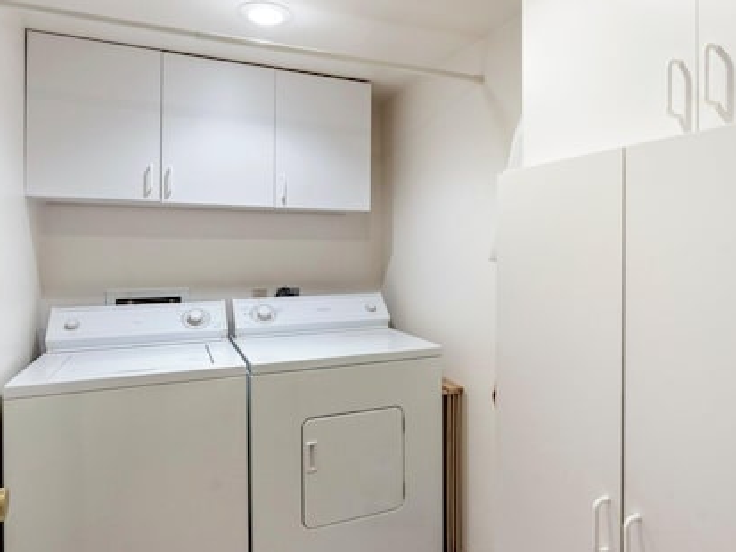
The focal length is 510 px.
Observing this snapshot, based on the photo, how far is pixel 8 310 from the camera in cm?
192

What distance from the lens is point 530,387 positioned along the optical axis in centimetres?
134

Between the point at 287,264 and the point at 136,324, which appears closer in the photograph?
the point at 136,324

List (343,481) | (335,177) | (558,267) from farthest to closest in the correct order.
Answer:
(335,177) > (343,481) > (558,267)

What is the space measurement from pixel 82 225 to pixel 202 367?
114cm

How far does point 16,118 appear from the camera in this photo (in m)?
2.04

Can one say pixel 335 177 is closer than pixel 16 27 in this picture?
No

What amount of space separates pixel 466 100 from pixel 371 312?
125cm

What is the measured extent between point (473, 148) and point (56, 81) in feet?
5.96

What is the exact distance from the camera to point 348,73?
8.66ft

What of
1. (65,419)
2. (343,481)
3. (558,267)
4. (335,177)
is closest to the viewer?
(558,267)

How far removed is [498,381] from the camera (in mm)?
1466

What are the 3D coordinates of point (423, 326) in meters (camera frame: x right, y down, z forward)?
(0.30, 0.27, 2.71)

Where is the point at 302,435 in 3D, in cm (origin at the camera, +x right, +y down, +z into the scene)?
(-26, 63, 207)

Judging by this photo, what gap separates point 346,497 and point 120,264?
62.7 inches

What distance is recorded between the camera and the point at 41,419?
5.80 feet

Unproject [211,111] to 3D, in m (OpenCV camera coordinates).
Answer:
(-0.75, -0.79, 2.43)

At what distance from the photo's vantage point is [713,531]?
0.91 m

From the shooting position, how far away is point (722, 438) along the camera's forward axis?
894 mm

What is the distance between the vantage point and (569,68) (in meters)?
1.30

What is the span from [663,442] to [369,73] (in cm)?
223

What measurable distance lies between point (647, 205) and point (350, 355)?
139cm
